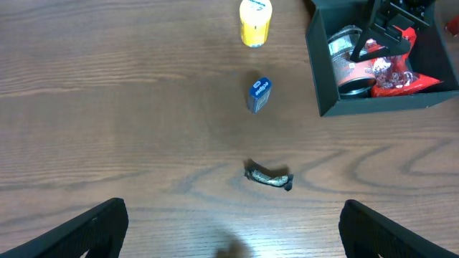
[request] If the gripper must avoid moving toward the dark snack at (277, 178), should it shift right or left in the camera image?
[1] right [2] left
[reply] 2
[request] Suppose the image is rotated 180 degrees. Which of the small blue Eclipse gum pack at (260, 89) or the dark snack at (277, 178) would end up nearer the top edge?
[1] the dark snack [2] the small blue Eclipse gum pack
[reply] 1
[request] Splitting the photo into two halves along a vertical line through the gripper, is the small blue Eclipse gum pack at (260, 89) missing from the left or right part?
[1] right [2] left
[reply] 2
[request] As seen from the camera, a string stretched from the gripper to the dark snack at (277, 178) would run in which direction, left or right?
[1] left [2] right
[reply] 2
